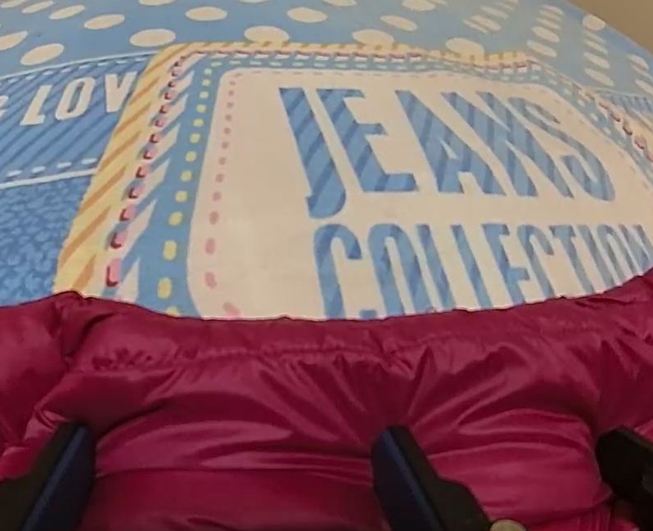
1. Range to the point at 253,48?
roughly 29.4 centimetres
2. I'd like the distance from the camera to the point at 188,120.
roughly 22.3 centimetres
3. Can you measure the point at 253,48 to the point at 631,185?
roughly 23.9 centimetres
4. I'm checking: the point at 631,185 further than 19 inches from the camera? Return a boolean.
false
